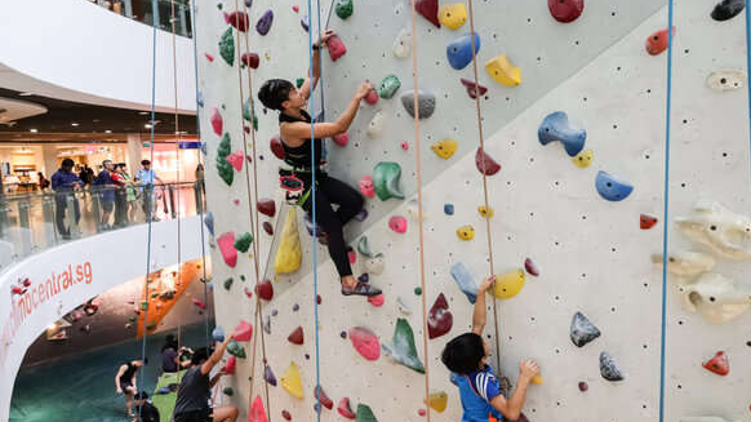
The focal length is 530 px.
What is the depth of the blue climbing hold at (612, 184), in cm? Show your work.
Endpoints: (595, 176), (631, 194)
Actual size ≈ 11.3 cm
Size in pixels = √((631 - 595)² + (194 - 176)²) = 40 px
Depth = focal length × actual size / size in pixels = 530 × 11.3 / 40 = 149.7 cm
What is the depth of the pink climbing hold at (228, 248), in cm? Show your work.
Endpoints: (224, 232), (230, 267)
Actual size ≈ 19.1 cm
Size in pixels = √((230 - 224)² + (267 - 232)²) = 36 px
Depth = focal length × actual size / size in pixels = 530 × 19.1 / 36 = 281.2 cm
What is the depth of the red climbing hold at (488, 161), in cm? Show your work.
Endpoints: (476, 151), (498, 172)
Actual size ≈ 10.1 cm
Size in pixels = √((498 - 476)² + (172 - 151)²) = 30 px
Depth = focal length × actual size / size in pixels = 530 × 10.1 / 30 = 178.4 cm
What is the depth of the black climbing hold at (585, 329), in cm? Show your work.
Endpoints: (573, 314), (597, 339)
Actual size ≈ 10.3 cm
Size in pixels = √((597 - 573)² + (339 - 314)²) = 35 px
Depth = focal length × actual size / size in pixels = 530 × 10.3 / 35 = 156.0 cm
